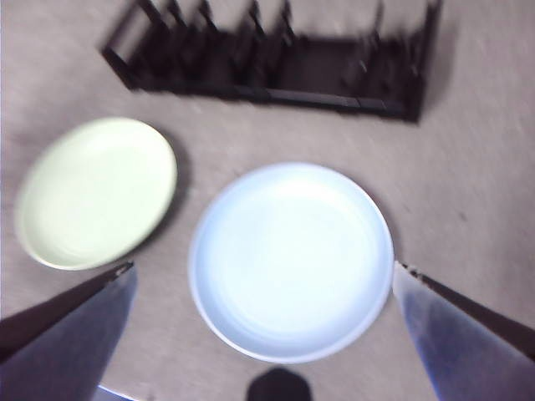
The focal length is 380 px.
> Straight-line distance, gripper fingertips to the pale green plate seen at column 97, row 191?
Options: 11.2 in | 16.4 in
16.4 in
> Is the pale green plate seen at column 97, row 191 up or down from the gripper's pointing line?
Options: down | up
down
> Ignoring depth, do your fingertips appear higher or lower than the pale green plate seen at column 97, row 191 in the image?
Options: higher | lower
lower
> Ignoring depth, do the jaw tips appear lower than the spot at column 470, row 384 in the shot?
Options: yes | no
no
